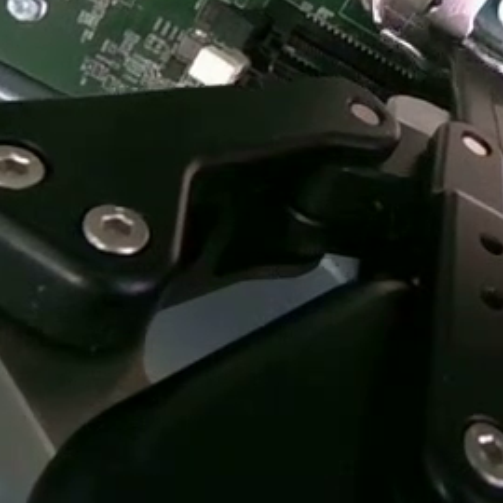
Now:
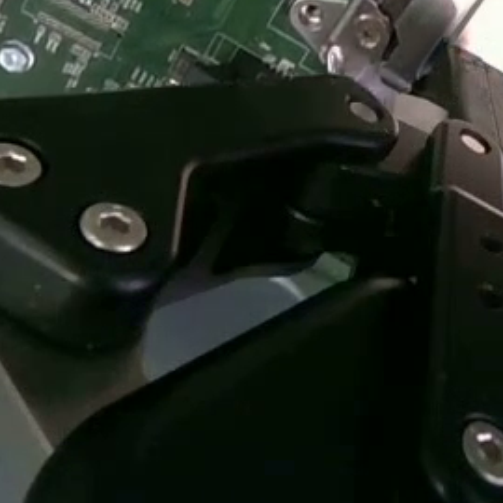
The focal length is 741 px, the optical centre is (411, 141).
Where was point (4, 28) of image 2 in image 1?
out of view
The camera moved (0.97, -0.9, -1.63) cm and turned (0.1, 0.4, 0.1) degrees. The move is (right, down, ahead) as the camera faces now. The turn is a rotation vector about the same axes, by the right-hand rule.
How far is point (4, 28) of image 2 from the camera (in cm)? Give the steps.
Match in image 1: out of view, so can't triangulate
Depth by eye: about 16.8 cm
